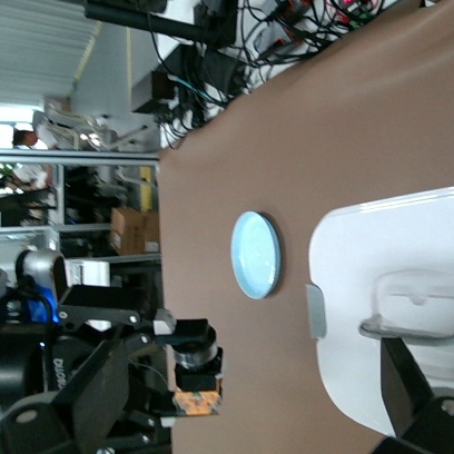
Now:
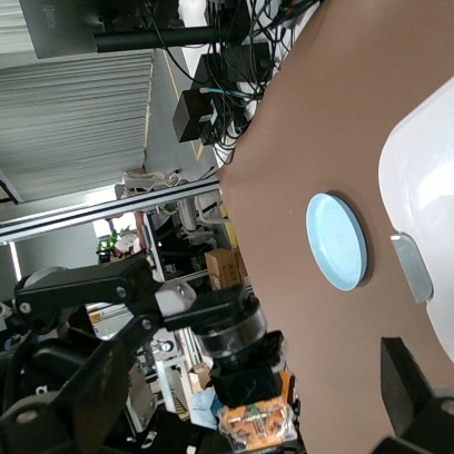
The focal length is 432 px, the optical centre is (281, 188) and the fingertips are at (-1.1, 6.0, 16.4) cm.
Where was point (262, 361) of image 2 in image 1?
[210, 370]
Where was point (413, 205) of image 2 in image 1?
[330, 269]
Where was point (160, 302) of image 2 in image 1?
[156, 326]
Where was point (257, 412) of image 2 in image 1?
[198, 395]
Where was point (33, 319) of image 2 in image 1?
[66, 322]
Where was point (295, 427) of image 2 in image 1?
[218, 406]
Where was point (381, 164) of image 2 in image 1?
[317, 231]
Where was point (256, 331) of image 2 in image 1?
[211, 353]
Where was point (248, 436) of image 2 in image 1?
[189, 407]
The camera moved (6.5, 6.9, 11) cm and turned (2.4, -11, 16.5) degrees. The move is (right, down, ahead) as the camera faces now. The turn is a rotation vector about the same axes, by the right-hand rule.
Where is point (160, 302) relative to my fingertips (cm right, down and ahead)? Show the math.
Same point in image 1: (156, 326)
Lens distortion: small
With the camera's turn undone = (156, 326) rotated by (-2.4, 11, -16.5) degrees = (286, 360)
Parallax in x = 286 - 160 = 126 px
Pixels from centre = 286 - 281 = 5 px
Depth = (focal length * move right - pixels from centre * move ahead) / parallax = (432 * 6.5 - 5 * 11) / 126 = (2808 - 55) / 126 = 2753 / 126 = 21.8 cm
Right of the camera = (x - centre x) * depth / focal length = (160 - 281) * 21.8 / 432 = -6.1 cm
Down from the camera = (y - centre y) * depth / focal length = (302 - 188) * 21.8 / 432 = 5.8 cm
From the fingertips = (right, down, depth) - fingertips = (-6.1, 5.8, 21.8) - (-1.1, 6.0, 16.4) = (-5.0, -0.2, 5.4) cm
Between the fingers? no
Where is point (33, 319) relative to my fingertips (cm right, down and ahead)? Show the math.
Same point in image 1: (66, 322)
Lens distortion: small
With the camera's turn undone = (66, 322) rotated by (-2.4, 11, -16.5) degrees = (204, 374)
Parallax in x = 204 - 33 = 171 px
Pixels from centre = 204 - 281 = -77 px
Depth = (focal length * move right - pixels from centre * move ahead) / parallax = (432 * 6.5 - (-77) * 11) / 171 = (2808 - (-847)) / 171 = 3655 / 171 = 21.4 cm
Right of the camera ≈ -12.4 cm
Down from the camera ≈ 6.6 cm
From the fingertips = (right, down, depth) - fingertips = (-12.4, 6.6, 21.4) - (-1.1, 6.0, 16.4) = (-11.3, 0.6, 5.0) cm
Between the fingers? no
